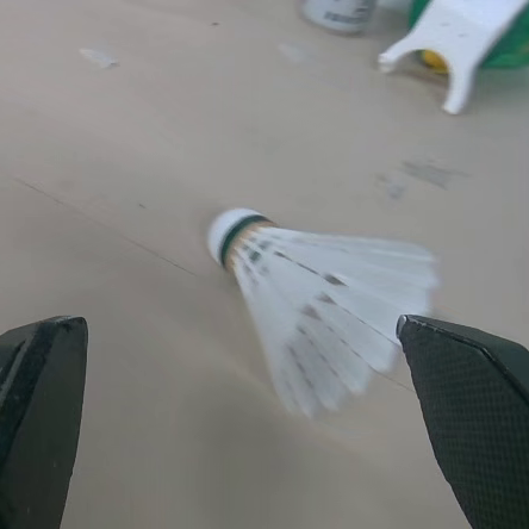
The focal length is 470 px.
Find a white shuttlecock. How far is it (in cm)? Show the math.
Position in the image: (328, 297)
Edges: (291, 410), (328, 235)
Size in the image = √((328 - 291)² + (410 - 235)²) = 179 px
Physical size ≈ 6.1 cm
Distance = focal length · physical size / size in the image = 470 · 6.1 / 179 = 16.0 cm
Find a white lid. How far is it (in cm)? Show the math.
Position in the image: (226, 221)
Edges: (210, 251), (247, 208)
Size in the image = √((247 - 210)² + (251 - 208)²) = 57 px
Physical size ≈ 2.3 cm
Distance = focal length · physical size / size in the image = 470 · 2.3 / 57 = 19.0 cm
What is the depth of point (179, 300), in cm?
17.4
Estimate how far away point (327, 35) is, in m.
0.391
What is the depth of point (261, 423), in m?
0.142
